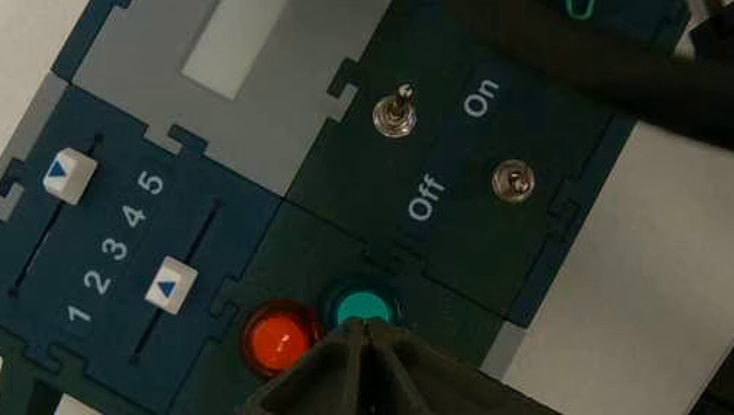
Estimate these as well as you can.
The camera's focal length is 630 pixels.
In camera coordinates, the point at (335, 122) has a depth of 25 centimetres.
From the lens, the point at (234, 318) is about 25 centimetres away.
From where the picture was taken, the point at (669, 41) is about 26 centimetres away.
